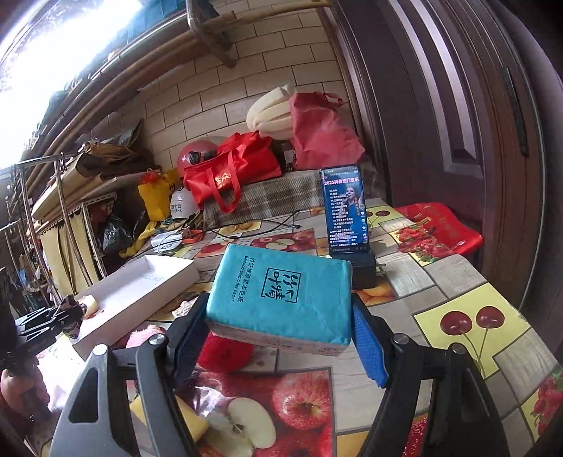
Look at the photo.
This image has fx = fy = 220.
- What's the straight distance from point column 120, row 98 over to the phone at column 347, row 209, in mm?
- 1551 mm
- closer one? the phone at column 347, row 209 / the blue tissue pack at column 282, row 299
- The blue tissue pack
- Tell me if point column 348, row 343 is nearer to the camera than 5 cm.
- Nope
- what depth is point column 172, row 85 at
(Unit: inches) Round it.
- 39 in
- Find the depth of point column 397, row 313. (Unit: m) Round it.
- 0.22 m
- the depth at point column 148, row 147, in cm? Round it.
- 114 cm
